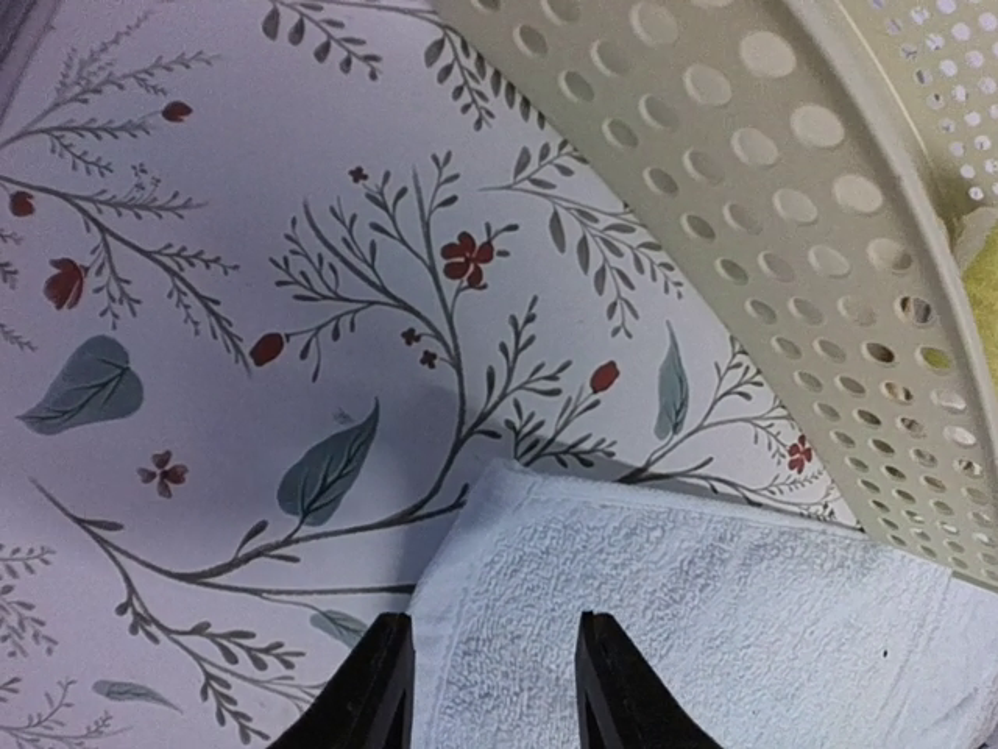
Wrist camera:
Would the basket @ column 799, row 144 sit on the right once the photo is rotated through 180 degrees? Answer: no
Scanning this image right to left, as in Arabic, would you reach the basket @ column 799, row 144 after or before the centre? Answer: before
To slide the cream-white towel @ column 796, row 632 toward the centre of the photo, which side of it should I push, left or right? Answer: right
